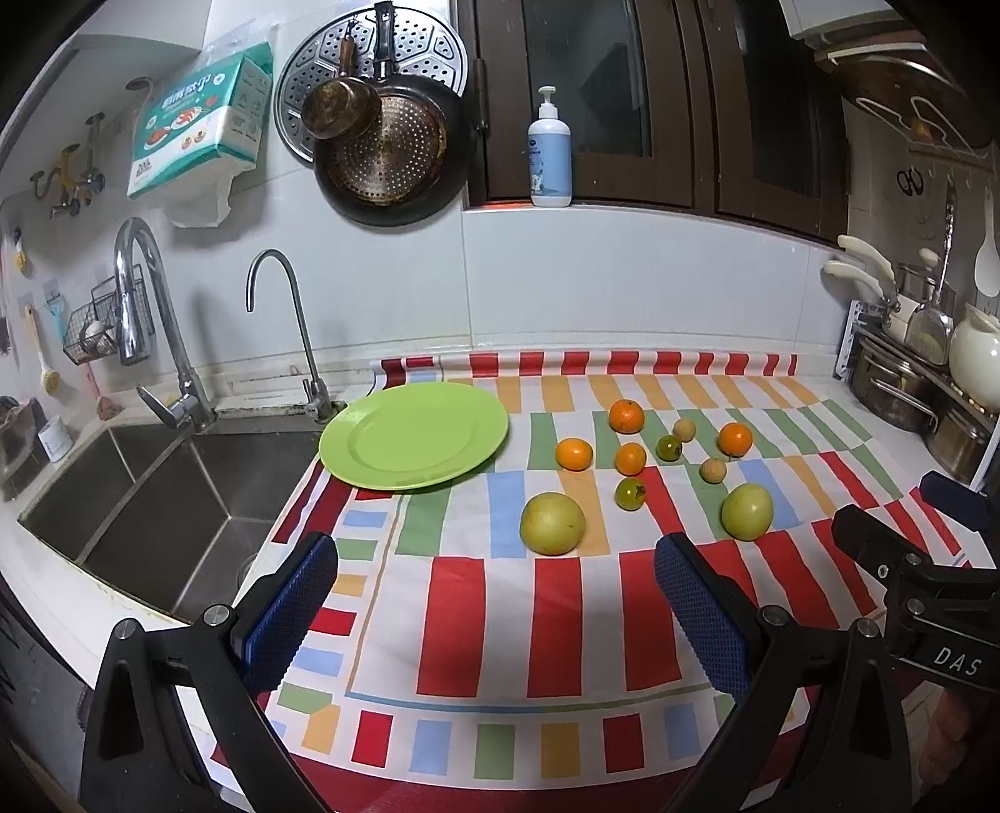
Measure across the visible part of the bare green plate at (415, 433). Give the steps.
True span ≈ 22.0 cm
Opposite edges: (319, 456), (508, 416)
Span in the image = √((508 - 319)² + (456 - 416)²) = 193 px
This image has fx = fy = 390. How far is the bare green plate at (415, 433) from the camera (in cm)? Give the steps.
Depth = focal length · true span / span in the image = 390 · 22.0 / 193 = 44.5 cm
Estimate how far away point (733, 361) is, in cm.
54.3
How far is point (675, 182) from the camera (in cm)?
48.1
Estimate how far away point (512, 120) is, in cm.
44.6
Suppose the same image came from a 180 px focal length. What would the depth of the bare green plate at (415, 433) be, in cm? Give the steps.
Depth = focal length · true span / span in the image = 180 · 22.0 / 193 = 20.5 cm
